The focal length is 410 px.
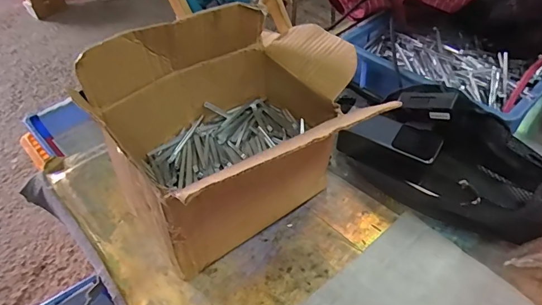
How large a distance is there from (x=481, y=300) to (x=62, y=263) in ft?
3.191

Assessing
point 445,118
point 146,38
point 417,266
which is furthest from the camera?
point 445,118

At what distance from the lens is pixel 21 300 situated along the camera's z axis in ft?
3.222

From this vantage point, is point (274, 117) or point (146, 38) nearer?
point (146, 38)

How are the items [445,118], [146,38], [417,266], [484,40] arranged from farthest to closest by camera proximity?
1. [484,40]
2. [445,118]
3. [417,266]
4. [146,38]

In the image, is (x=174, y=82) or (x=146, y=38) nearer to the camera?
(x=146, y=38)

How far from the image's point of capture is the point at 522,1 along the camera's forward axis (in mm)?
621

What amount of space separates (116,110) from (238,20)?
0.164 metres

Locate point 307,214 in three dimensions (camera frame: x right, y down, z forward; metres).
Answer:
(0.046, 0.079, 0.518)

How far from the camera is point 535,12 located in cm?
61.2

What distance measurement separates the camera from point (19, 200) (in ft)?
3.835

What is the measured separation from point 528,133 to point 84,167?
25.32 inches

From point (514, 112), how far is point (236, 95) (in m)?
0.360

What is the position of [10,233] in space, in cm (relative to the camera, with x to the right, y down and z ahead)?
(-68.9, 21.4, 108.5)

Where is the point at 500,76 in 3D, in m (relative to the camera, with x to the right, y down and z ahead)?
(0.321, -0.106, 0.574)

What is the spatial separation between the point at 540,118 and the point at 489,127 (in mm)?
172

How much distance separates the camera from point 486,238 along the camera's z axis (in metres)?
0.482

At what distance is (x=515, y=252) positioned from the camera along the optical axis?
1.533ft

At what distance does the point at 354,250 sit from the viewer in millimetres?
478

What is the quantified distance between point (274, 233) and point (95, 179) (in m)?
0.259

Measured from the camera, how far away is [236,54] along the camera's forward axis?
0.499m

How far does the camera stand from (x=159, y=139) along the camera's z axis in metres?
0.511

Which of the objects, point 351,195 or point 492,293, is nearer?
point 492,293
